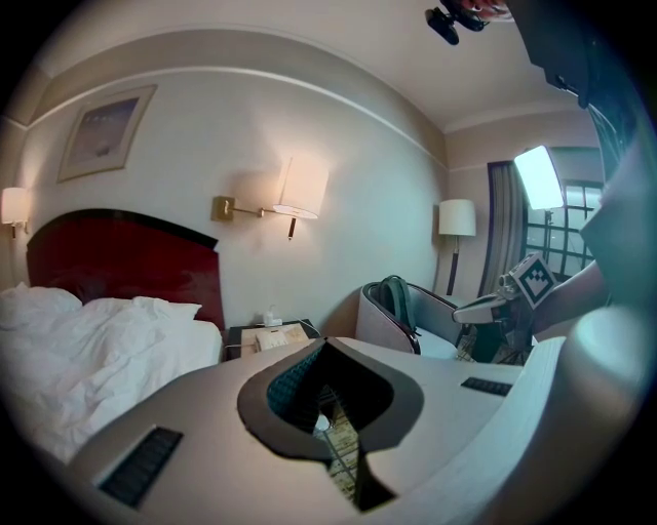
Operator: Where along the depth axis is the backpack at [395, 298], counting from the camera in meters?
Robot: 1.019 m.
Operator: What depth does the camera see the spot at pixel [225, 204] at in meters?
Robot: 0.715 m.
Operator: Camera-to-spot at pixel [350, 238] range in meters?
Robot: 1.113 m.
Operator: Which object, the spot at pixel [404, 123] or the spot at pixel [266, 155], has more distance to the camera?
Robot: The spot at pixel [404, 123].
